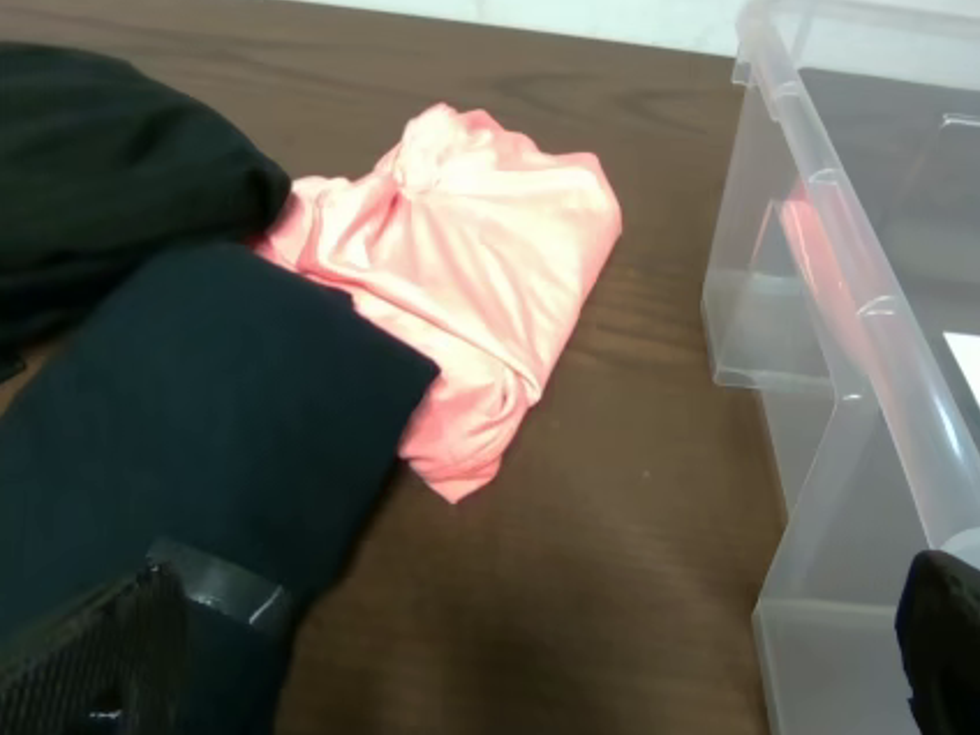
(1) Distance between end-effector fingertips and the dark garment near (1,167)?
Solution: approx. 28.9 centimeters
